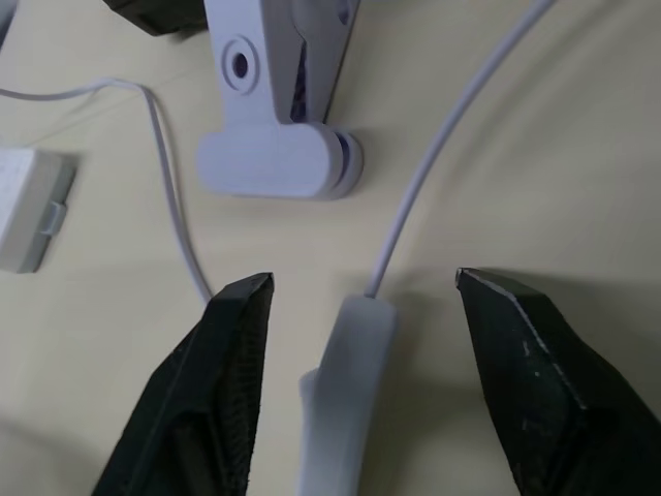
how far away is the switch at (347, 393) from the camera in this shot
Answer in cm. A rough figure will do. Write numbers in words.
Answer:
Ten centimetres
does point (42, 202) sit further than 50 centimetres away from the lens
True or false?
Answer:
False
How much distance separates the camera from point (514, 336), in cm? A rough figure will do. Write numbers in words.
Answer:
Seven centimetres
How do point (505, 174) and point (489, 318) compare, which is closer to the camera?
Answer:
Point (489, 318)
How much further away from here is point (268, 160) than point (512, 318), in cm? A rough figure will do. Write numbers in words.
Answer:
Seven centimetres
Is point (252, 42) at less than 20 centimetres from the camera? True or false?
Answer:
True
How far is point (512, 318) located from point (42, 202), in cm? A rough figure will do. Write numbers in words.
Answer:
Thirty-one centimetres
